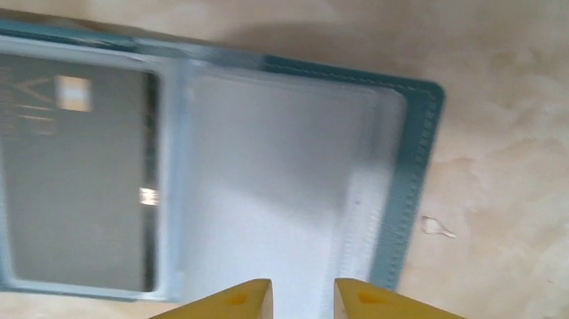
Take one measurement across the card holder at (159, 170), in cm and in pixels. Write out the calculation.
Real size ≈ 9.5 cm
Edges: (173, 300), (215, 48)
Apparent size = sqrt((215 - 173)^2 + (300 - 48)^2) = 255 px
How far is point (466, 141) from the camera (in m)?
0.144
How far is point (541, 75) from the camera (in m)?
0.137
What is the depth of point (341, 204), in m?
0.144
